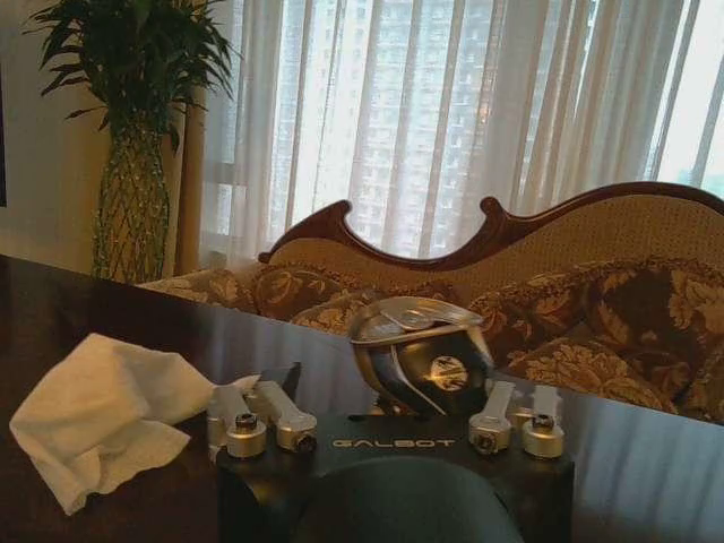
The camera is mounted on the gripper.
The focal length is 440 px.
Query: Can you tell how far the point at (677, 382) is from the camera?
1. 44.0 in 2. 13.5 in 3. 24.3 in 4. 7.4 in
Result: 1
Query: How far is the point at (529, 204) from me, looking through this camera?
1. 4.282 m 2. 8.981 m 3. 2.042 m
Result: 3
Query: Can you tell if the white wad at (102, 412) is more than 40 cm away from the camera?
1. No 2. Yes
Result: 1
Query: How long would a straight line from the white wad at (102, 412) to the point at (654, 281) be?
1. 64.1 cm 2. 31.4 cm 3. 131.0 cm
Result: 3
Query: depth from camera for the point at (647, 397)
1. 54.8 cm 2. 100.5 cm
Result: 2
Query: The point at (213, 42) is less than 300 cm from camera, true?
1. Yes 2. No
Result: 1
